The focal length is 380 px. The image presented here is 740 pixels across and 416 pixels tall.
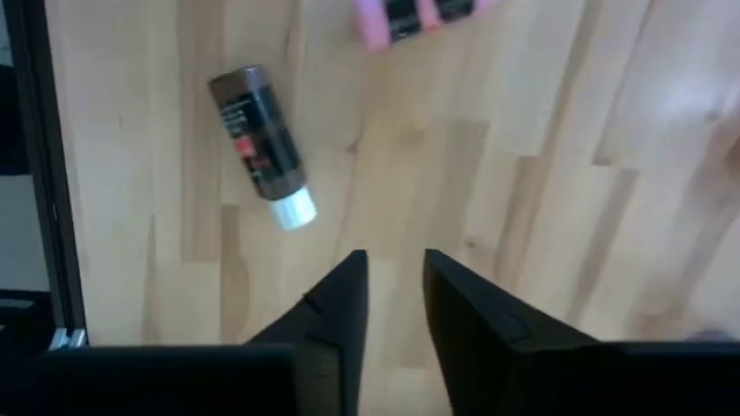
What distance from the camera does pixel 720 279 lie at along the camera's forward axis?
33.6 centimetres

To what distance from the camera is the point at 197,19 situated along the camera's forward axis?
0.217 metres

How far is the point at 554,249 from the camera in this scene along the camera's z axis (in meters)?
0.304

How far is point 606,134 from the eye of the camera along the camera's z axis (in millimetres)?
273

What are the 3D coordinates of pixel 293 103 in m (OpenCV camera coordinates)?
(-0.049, -0.067, 0.241)

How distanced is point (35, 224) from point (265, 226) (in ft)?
0.498

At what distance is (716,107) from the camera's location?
0.275m

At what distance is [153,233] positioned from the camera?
0.857ft

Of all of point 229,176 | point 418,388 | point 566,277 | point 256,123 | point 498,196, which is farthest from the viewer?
point 418,388

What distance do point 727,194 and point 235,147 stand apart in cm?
37.9

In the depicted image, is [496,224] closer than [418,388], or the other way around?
[496,224]

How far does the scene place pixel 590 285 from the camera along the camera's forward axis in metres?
0.321

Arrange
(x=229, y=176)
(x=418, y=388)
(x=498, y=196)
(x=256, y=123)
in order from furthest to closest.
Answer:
(x=418, y=388) > (x=498, y=196) > (x=229, y=176) > (x=256, y=123)

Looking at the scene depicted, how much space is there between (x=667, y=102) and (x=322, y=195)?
0.257 m

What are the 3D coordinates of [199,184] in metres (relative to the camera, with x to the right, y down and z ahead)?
(-0.115, -0.016, 0.252)

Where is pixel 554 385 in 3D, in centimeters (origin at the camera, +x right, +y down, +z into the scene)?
(2.4, 2.4, 5.0)

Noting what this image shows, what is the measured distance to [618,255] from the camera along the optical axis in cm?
31.4

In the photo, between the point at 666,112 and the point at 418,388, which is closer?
the point at 666,112

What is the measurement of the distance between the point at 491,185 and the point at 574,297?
13.6cm

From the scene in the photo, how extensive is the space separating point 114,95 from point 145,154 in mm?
39

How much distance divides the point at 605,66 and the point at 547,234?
4.99 inches

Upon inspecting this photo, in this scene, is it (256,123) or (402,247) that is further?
(402,247)

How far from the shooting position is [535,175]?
27.8 centimetres
